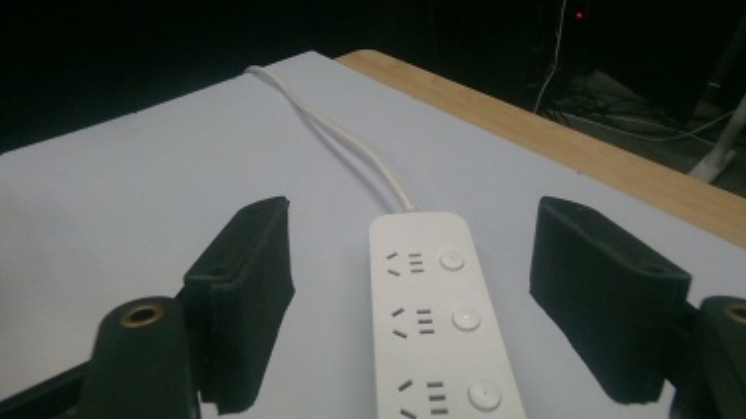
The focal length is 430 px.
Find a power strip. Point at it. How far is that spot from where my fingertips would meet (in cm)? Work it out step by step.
Where the fingertips would meet: at (398, 233), depth ≈ 11.2 cm
Power strip: at (447, 396), depth ≈ 20.0 cm
Forward = object depth - fingertip depth = 20.0 - 11.2 = 8.8 cm
Right of the fingertips ≈ 3.0 cm
Down from the fingertips ≈ 8.2 cm
Straight-line distance = √(forward² + right² + down²) = √(8.8² + 3.0² + 8.2²) = 12.4 cm
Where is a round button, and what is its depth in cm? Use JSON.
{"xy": [487, 396], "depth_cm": 19.8}
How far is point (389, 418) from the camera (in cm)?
19.4
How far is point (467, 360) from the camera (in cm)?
21.4
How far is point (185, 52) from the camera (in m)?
0.55
